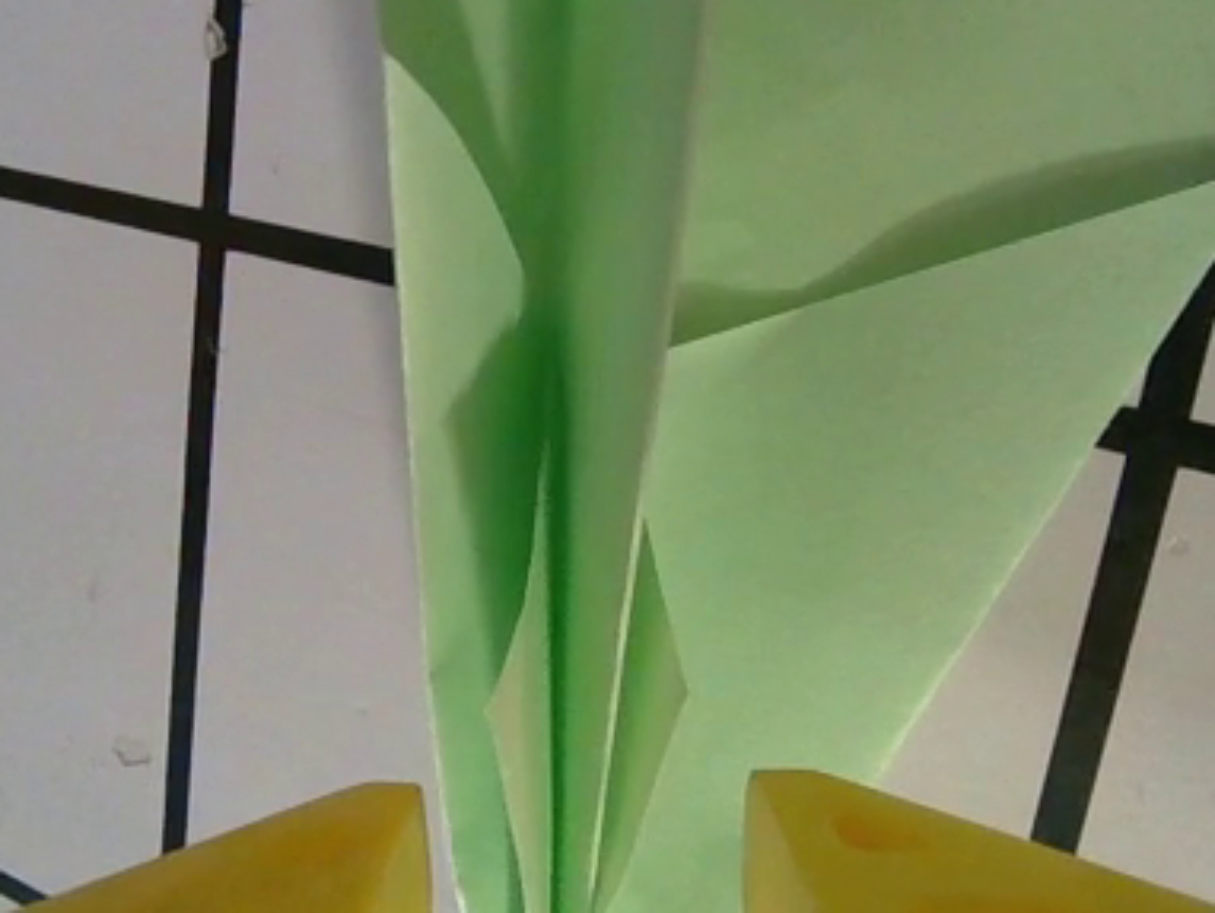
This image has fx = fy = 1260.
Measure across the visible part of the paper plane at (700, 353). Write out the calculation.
Real span ≈ 7.2 cm
Opposite edges: (404, 375), (1172, 320)
Span in the image = sqrt((1172 - 404)^2 + (375 - 320)^2) = 770 px
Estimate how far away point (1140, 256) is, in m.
0.099
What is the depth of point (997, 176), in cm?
10.2
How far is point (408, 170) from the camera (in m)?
0.127
